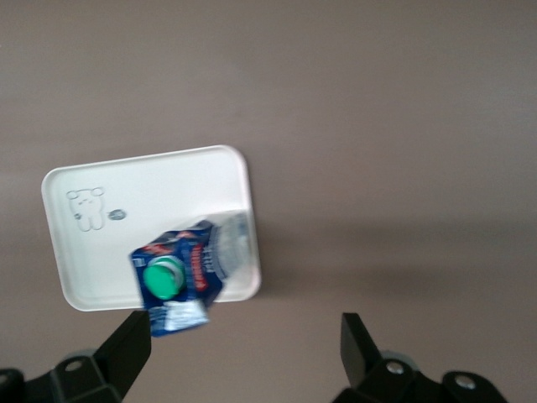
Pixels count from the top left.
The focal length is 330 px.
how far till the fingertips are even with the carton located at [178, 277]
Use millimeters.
126

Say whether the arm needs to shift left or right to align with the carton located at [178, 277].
left

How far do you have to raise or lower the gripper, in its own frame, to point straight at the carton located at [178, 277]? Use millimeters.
22 down

